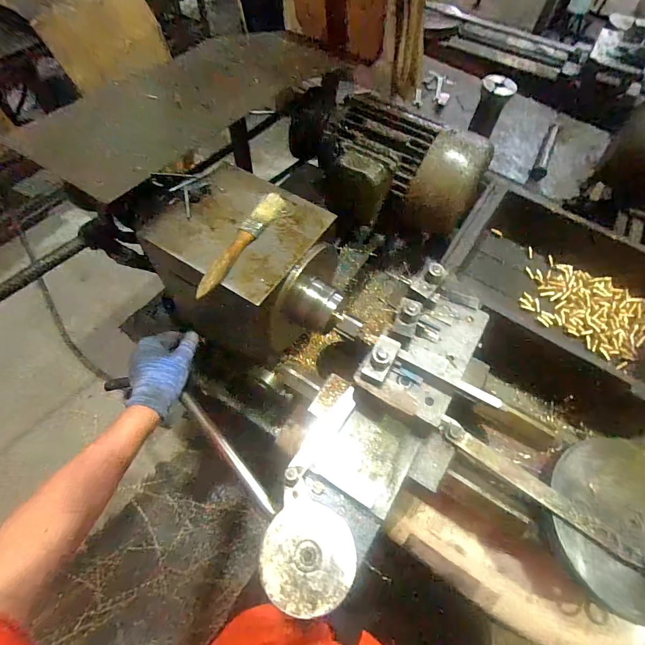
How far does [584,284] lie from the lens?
72.1cm

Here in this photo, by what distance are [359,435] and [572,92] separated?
3.449 feet

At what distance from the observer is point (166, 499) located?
117.4 cm

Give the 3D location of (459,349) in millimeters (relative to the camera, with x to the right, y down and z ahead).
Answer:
(174, 35, 460)

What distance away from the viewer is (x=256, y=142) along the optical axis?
207.5cm

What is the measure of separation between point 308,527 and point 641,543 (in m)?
0.378

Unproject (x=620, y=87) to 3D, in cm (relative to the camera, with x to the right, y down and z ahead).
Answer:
(71.5, -56.3, 86.8)

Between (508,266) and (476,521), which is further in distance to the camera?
(508,266)

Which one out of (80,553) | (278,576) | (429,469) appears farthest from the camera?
(80,553)

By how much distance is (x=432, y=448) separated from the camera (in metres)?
0.450

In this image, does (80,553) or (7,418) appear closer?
(80,553)

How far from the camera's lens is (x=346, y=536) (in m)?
0.378

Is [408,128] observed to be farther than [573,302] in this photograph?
No

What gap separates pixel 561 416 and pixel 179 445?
115.0 centimetres

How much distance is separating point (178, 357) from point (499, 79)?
0.810 metres

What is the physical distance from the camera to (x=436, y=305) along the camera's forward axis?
1.628 feet

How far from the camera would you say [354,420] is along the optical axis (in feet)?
1.443

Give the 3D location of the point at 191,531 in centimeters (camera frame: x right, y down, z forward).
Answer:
(-41.3, 65.8, 113.5)

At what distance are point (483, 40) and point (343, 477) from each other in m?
1.218

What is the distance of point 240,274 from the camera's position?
0.376 m

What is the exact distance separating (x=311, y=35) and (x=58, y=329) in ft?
5.557

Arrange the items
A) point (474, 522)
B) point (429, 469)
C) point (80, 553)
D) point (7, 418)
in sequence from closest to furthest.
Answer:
point (429, 469), point (474, 522), point (80, 553), point (7, 418)

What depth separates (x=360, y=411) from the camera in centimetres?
44.8
